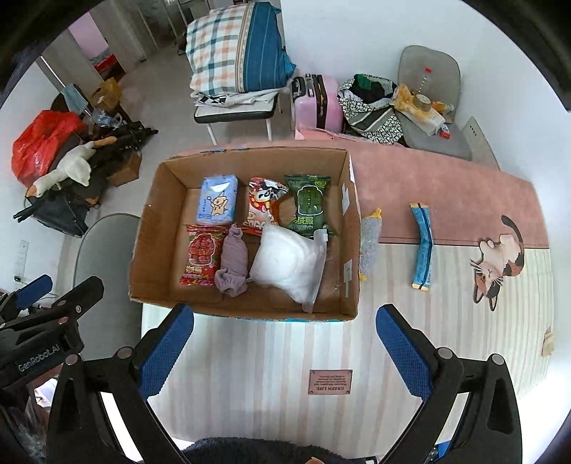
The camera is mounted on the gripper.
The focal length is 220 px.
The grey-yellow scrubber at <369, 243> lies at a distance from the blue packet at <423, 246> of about 106 mm.
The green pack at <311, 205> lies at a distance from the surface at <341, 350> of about 231 mm.
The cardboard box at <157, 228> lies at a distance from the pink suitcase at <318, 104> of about 768 mm.
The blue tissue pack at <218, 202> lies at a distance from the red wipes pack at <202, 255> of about 95 mm.
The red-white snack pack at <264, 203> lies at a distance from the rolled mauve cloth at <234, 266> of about 108 mm.
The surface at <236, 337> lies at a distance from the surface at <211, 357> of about 60 mm.
